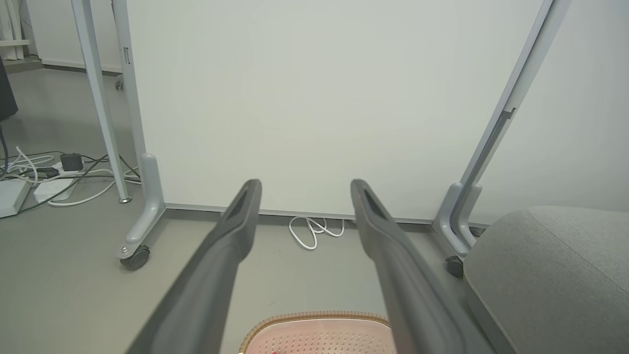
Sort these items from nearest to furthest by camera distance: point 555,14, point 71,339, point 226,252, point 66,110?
point 226,252, point 71,339, point 555,14, point 66,110

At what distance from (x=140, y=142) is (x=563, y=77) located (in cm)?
117.4

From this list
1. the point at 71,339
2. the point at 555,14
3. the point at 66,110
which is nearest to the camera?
the point at 71,339

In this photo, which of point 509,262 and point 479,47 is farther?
point 479,47

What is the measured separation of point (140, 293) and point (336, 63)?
72.0 cm

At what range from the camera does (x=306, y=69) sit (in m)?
0.58

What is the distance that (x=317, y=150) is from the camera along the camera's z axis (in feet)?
2.25

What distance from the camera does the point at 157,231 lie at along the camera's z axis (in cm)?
72.3

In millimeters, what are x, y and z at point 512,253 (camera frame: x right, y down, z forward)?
(410, 174, 484)

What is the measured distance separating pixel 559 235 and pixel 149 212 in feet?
3.17

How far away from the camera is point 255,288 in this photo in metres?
0.61

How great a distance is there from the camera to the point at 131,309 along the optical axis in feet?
1.69

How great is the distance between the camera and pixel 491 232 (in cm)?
55.9

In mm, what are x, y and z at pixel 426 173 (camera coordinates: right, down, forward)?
(355, 13, 761)

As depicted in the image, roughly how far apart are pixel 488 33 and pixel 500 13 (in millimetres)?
48

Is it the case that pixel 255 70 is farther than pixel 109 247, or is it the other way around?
pixel 109 247

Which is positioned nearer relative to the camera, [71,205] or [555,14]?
[555,14]

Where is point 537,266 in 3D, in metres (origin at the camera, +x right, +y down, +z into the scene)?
(0.417, 0.182, 0.432)

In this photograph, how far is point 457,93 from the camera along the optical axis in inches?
25.30

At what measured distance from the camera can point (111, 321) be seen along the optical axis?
48.7 cm

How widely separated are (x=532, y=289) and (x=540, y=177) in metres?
0.57

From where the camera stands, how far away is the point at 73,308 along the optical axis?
49.5 cm

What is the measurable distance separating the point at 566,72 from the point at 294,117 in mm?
763
